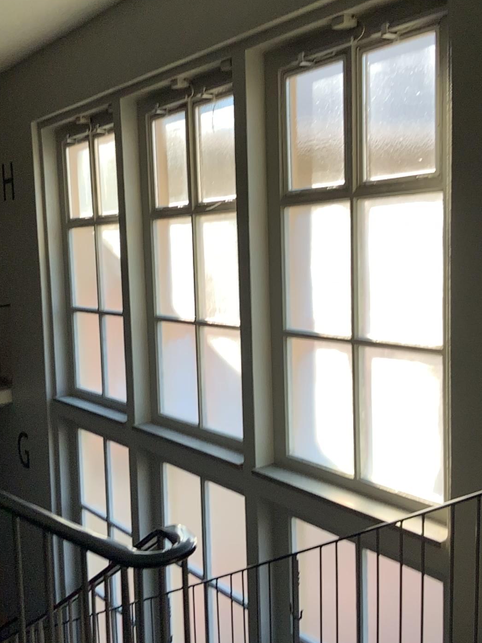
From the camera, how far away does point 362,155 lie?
13.6ft

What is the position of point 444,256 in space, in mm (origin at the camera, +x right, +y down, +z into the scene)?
(939, -301, 3431)

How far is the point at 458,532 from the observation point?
3.46 meters

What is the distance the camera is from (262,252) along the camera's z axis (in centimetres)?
482

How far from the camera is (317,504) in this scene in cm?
442

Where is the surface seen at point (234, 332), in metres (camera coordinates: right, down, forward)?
(-0.04, 0.07, 5.00)

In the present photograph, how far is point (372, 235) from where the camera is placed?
4.19 m

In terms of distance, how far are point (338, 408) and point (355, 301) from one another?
0.67 metres

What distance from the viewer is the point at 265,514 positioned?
4945 mm

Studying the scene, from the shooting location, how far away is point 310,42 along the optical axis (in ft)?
14.1

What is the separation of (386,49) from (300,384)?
2.06 meters

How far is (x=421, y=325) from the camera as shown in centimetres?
400

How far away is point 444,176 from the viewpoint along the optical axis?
3434 millimetres

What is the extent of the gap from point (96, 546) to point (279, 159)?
11.8 ft

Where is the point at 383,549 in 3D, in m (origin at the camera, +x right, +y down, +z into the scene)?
(0.77, 1.23, 4.00)
